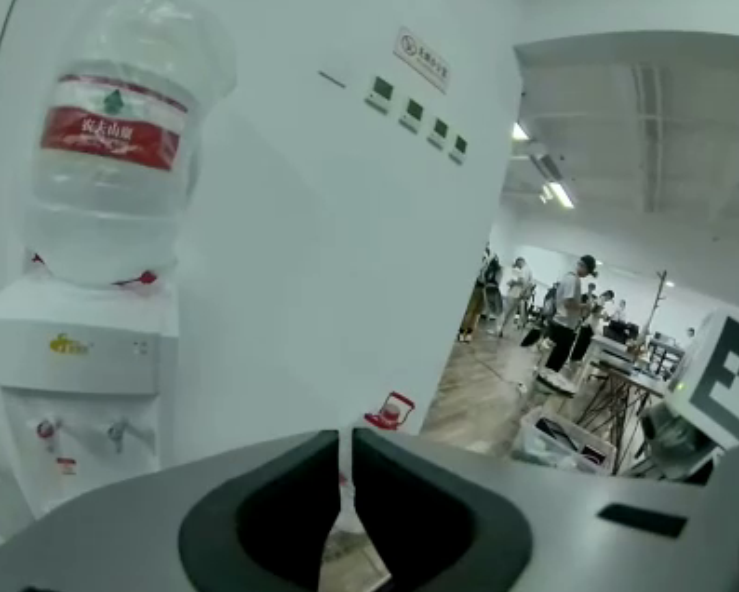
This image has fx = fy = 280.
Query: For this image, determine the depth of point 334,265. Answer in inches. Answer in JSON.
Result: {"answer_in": 30.1}
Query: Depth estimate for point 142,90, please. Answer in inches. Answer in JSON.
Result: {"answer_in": 9.3}
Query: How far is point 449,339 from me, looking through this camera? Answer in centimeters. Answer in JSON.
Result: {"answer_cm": 127.1}
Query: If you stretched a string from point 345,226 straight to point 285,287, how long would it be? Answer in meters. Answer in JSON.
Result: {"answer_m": 0.231}
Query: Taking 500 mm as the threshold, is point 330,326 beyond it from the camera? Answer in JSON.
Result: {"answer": true}
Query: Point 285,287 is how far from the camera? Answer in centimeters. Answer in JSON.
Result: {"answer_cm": 69.6}
